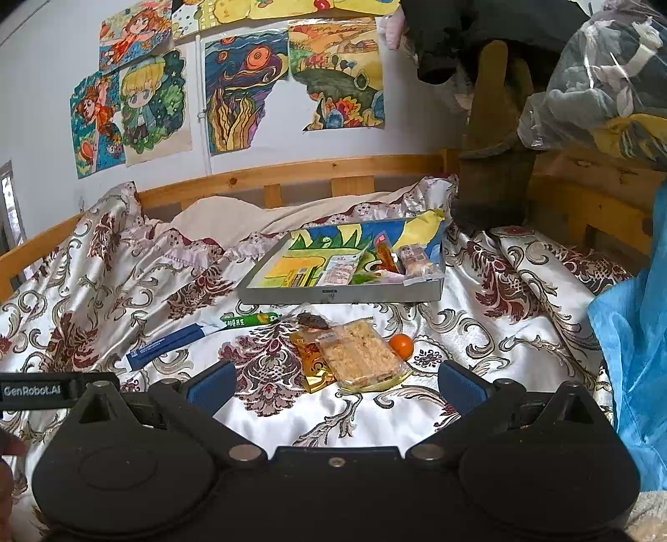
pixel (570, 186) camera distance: 39.7 cm
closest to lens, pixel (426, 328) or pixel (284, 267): pixel (426, 328)
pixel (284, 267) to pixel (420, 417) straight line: 44.2 cm
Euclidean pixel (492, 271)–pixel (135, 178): 103.0 cm
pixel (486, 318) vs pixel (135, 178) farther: pixel (135, 178)
